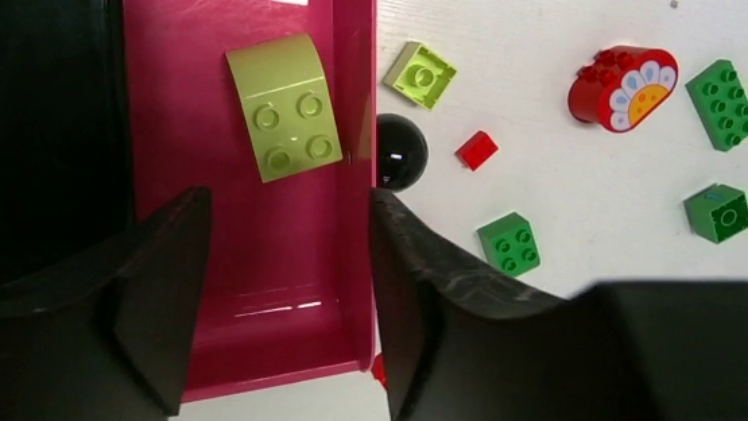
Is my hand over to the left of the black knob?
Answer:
yes
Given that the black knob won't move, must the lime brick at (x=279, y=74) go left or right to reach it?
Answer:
right
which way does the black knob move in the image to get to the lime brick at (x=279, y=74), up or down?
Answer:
up
